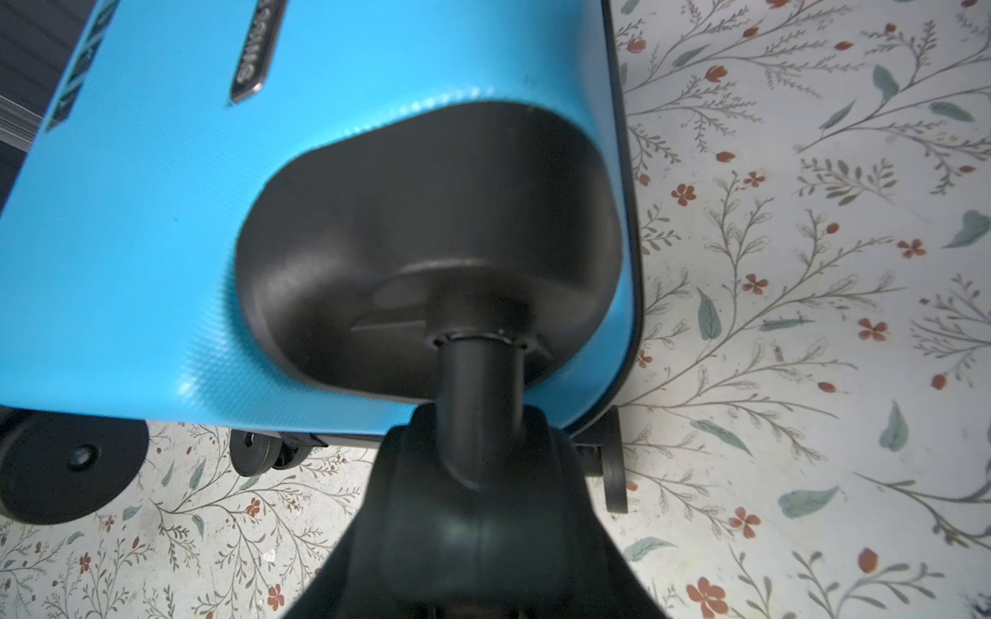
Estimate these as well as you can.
Which direction, left or right, do you sweep the black badge located at (263, 33) to get it closer to the gripper, as the camera sees it?
[A] right [B] left
A

If the image is split into two equal columns numbered 0 and 1 from the right, which holds the wheel located at (256, 448), column 0 or column 1?
[A] column 0 [B] column 1
B

Using a depth slice that isolates whichever of the wheel located at (256, 448) and the black badge located at (263, 33) is nearer, would the slice exclude the black badge located at (263, 33)?
[A] no [B] yes
A

If objects in the photo were listed from top to bottom, which of the black badge located at (263, 33) or the wheel located at (256, 448) would come later?
[A] the black badge [B] the wheel
B

